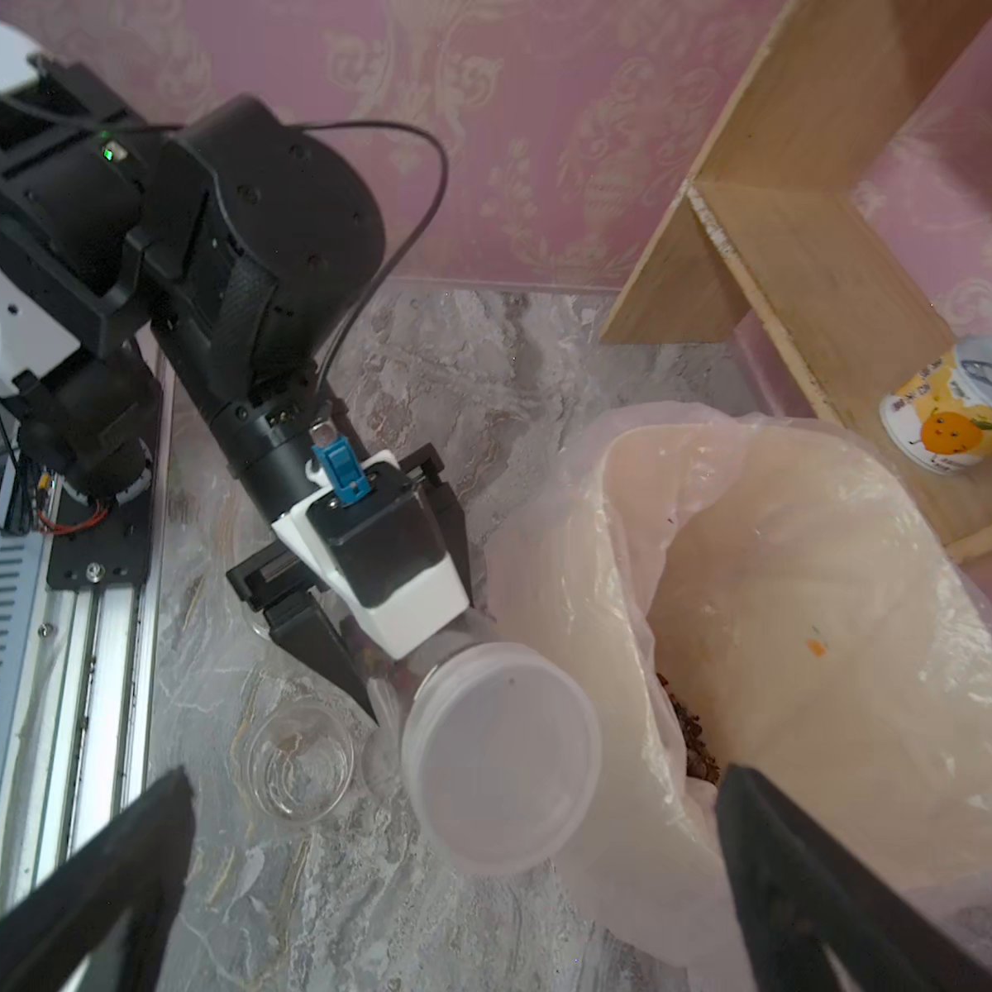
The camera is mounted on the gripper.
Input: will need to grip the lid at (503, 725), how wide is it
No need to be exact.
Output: 5 centimetres
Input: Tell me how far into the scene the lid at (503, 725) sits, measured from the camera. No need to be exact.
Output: 14 centimetres
